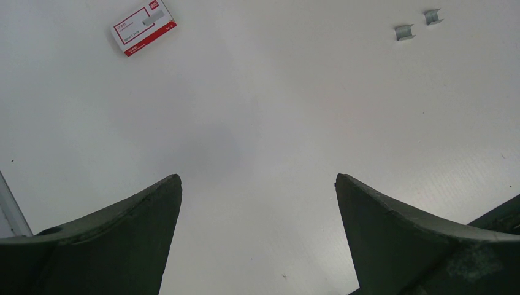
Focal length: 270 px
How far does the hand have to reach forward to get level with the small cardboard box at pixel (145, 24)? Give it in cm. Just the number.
21.9
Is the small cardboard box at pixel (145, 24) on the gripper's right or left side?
left
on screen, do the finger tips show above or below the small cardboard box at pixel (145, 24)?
below
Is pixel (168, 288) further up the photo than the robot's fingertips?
no
